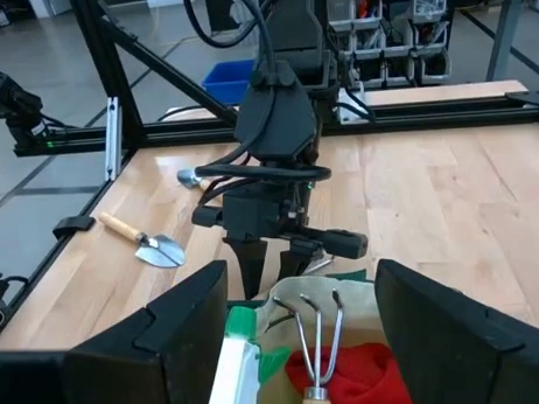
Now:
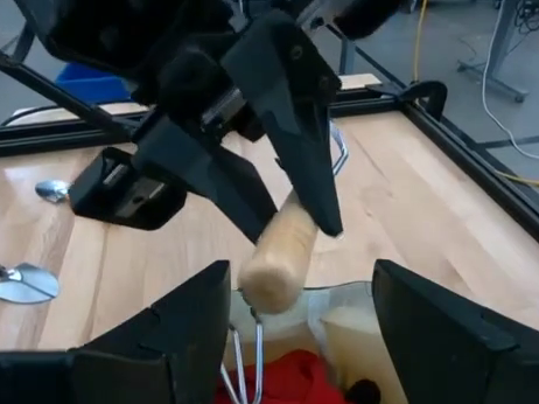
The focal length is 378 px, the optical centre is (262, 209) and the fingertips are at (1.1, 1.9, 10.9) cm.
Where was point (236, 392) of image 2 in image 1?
[312, 366]
